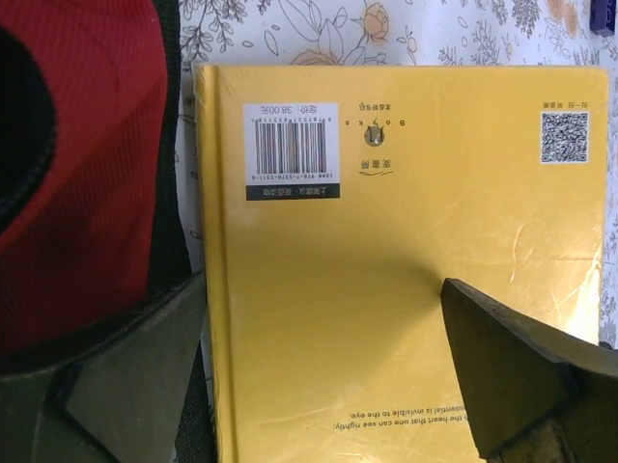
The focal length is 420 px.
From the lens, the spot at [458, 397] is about fifteen centimetres away.
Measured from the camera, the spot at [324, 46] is nineteen centimetres away.
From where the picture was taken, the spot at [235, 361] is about fourteen centimetres away.
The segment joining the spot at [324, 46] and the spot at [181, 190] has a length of nine centimetres.
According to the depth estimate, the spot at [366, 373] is fifteen centimetres from the camera.
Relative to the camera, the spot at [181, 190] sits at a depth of fifteen centimetres.
